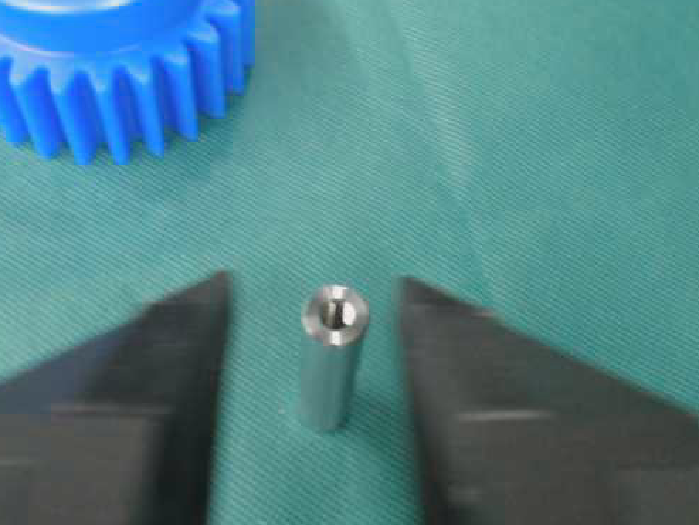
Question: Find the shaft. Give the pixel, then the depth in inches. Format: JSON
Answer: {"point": [331, 358], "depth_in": 6}

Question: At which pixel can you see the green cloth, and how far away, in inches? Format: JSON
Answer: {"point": [579, 126], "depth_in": 10}

